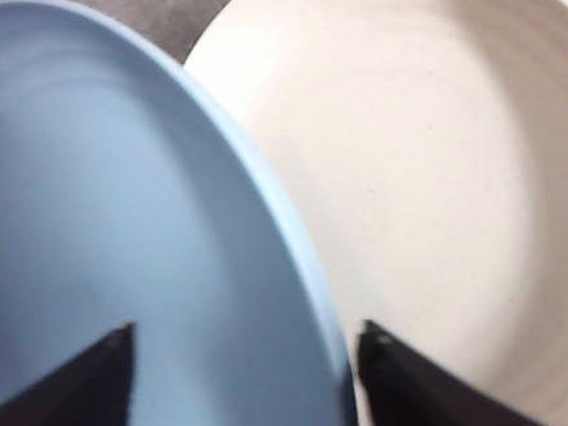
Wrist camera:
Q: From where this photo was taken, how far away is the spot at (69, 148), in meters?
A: That's 0.163 m.
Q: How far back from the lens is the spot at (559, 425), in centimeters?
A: Estimated at 19.5 cm.
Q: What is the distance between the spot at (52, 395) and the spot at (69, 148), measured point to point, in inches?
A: Around 3.4 in, point to point.
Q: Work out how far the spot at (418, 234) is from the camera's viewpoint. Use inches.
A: 9.1 in, roughly.
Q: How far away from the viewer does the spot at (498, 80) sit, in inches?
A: Close to 8.2 in.
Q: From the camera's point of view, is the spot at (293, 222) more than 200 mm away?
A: No
